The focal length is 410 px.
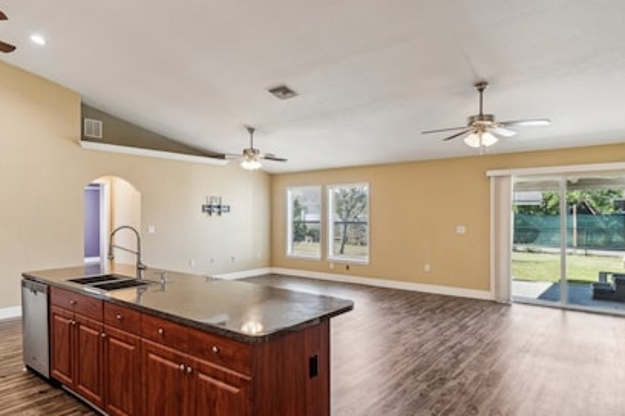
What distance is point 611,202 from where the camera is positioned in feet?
20.9

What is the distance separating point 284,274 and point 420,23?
23.2 ft

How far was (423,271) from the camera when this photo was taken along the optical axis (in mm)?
7830

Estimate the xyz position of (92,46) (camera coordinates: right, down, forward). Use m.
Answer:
(-2.55, -1.87, 4.48)

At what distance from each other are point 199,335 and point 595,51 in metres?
4.03

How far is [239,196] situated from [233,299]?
22.3ft

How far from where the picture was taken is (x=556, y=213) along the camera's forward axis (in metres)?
6.74

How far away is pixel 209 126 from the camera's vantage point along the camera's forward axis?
673cm

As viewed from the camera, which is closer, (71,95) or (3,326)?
(3,326)

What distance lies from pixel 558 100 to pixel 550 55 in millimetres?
1196

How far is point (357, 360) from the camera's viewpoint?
4.19 m

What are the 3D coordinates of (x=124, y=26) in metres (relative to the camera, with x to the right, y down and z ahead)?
(-1.90, -1.83, 3.93)

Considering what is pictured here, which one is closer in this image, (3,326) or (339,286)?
(3,326)

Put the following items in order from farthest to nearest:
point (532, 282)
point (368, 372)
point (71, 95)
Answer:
point (532, 282), point (71, 95), point (368, 372)

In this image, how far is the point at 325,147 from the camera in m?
7.43

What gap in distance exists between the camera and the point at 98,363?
2.76m

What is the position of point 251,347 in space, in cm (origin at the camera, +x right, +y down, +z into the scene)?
(-29, 64, 186)

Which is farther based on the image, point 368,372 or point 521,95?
point 521,95

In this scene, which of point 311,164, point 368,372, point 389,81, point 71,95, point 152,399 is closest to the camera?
point 152,399

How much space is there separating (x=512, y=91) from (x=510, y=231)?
3.06 metres

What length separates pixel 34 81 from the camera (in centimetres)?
557

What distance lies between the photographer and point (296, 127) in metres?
6.40

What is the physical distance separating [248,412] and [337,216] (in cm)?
735
